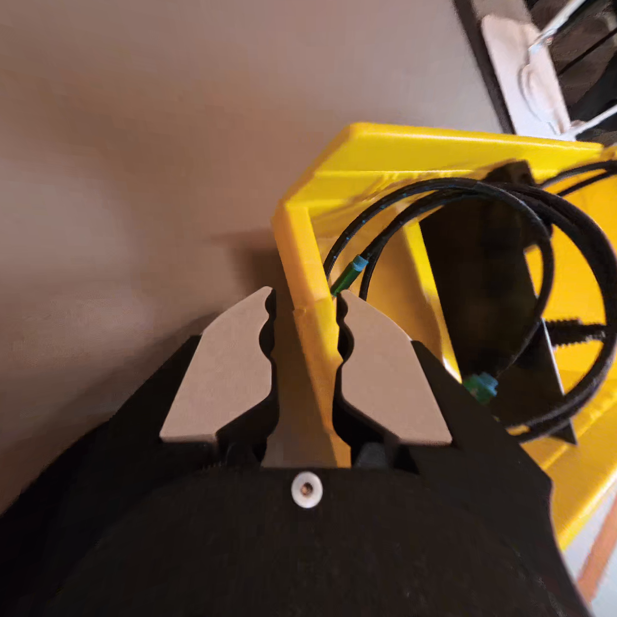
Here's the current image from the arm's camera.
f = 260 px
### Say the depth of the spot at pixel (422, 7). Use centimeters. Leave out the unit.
30.2

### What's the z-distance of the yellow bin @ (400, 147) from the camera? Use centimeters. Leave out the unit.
12.2

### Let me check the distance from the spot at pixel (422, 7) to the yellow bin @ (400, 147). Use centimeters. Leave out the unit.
34.1

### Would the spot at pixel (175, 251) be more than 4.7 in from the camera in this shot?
yes

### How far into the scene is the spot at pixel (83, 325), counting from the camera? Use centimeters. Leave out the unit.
14.5

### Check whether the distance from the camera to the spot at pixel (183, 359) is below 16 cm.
yes

